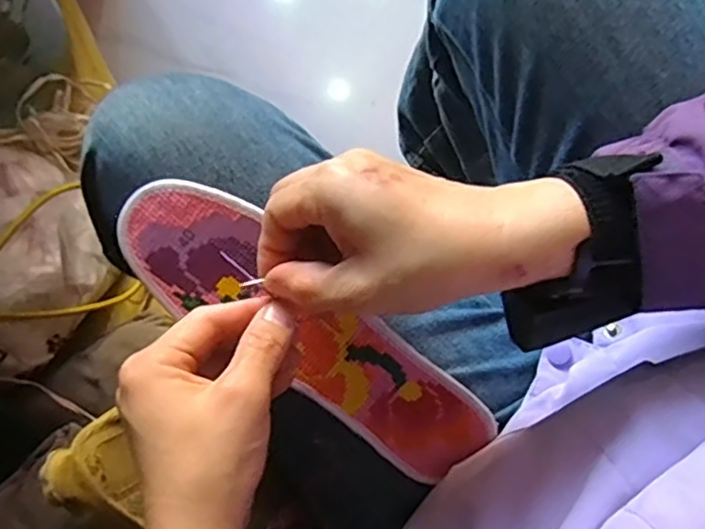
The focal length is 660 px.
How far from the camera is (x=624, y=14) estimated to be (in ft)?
1.20

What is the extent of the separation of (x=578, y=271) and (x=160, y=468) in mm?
193

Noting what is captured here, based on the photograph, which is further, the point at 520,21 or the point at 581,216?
the point at 520,21

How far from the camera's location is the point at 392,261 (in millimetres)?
275

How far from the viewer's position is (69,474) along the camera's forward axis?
0.37 meters

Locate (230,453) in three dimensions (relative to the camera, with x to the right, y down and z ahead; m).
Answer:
(-0.050, 0.078, 0.271)

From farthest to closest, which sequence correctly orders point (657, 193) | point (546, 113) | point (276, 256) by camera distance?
point (546, 113), point (276, 256), point (657, 193)

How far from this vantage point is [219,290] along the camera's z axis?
14.05 inches

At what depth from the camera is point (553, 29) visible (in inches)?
14.99

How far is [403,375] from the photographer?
0.36m

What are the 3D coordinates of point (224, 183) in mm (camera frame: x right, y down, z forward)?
(-68, -43, 352)

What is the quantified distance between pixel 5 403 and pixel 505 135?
56.4cm

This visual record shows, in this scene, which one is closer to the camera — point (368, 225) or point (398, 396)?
point (368, 225)

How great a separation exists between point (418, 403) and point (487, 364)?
0.06 metres

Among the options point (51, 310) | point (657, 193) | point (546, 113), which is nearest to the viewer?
point (657, 193)

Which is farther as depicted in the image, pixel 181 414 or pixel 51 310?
pixel 51 310

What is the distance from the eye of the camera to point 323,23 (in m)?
0.95

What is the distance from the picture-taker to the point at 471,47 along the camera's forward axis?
431 mm

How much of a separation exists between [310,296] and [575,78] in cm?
21.1

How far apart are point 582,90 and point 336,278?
201 millimetres

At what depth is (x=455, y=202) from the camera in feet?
0.92

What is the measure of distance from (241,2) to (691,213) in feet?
2.80

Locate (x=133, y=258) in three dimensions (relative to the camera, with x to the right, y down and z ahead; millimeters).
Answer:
(-116, -3, 351)
